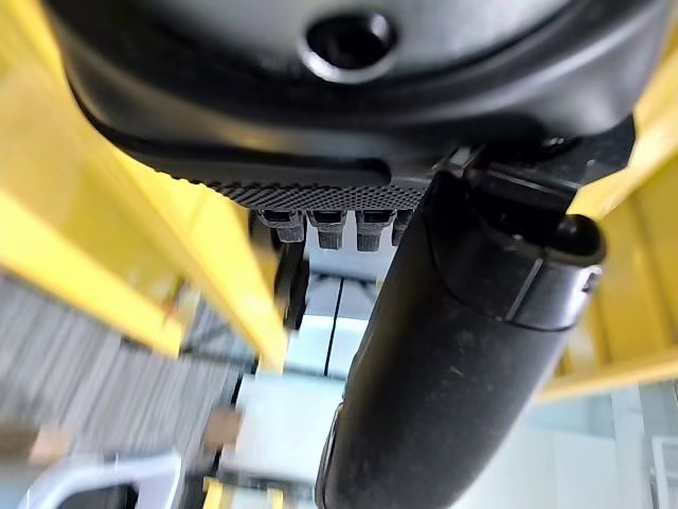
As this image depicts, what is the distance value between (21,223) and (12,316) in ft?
1.143

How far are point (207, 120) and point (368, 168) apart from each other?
0.101 feet

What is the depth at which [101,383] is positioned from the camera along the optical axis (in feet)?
3.483

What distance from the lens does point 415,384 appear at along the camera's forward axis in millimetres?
81

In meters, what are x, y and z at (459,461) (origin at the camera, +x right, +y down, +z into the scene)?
(0.027, 0.051, 0.086)

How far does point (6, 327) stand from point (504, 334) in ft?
3.551

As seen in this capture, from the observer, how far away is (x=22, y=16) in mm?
211

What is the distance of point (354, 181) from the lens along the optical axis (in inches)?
2.82

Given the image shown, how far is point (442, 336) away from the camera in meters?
0.074

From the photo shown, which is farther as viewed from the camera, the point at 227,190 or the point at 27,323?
the point at 27,323

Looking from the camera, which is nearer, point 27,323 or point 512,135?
point 512,135

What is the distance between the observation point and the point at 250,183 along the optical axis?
0.252 ft

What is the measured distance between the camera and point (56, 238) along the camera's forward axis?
0.629 metres

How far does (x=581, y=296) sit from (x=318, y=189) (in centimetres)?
6.2

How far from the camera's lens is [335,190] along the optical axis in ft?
0.267

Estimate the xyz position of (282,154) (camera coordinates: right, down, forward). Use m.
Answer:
(-0.014, -0.022, 0.060)

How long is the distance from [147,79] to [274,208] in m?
0.051

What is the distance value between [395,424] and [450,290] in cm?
4.3

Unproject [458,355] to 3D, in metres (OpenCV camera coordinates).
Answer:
(0.024, 0.020, 0.075)

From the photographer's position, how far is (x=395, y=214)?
12.7cm

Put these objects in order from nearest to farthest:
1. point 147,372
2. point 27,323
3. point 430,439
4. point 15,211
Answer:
point 430,439 → point 15,211 → point 27,323 → point 147,372

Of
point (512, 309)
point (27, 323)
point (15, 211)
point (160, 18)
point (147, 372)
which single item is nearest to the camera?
point (160, 18)
